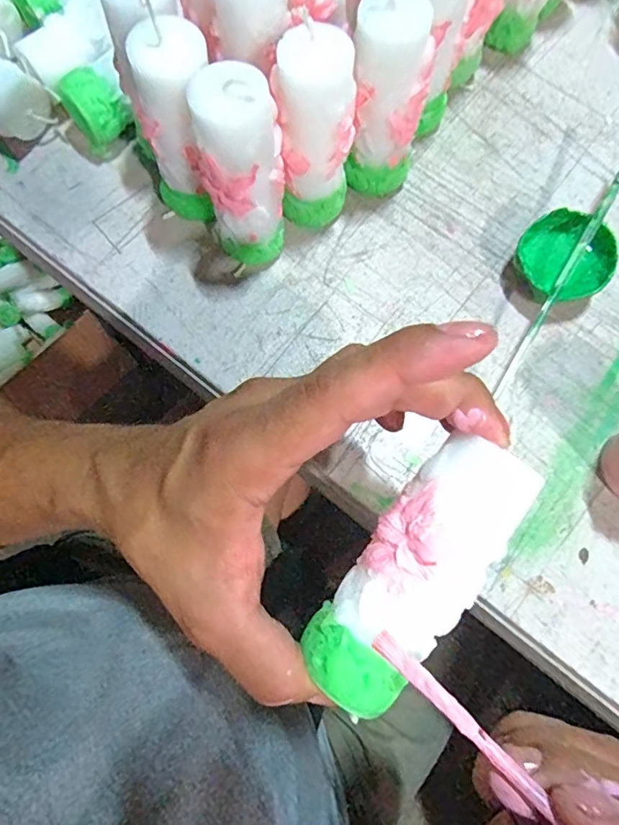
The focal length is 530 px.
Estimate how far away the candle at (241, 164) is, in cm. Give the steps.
Edges: (224, 61), (260, 265)
Actual span ≈ 11.1 cm
Span in pixels = √((260 − 224)² + (265 − 61)²) = 207 px
Distance from the camera = focal length × actual span ÷ span in pixels = 530 × 11.1 ÷ 207 = 28.4 cm
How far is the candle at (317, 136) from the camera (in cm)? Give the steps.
Edges: (310, 17), (318, 229)
Actual span ≈ 11.6 cm
Span in pixels = √((318 − 310)² + (229 − 17)²) = 212 px
Distance from the camera = focal length × actual span ÷ span in pixels = 530 × 11.6 ÷ 212 = 29.0 cm
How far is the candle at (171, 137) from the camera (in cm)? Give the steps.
Edges: (173, 15), (180, 217)
Actual span ≈ 11.0 cm
Span in pixels = √((180 − 173)² + (217 − 15)²) = 202 px
Distance from the camera = focal length × actual span ÷ span in pixels = 530 × 11.0 ÷ 202 = 28.9 cm
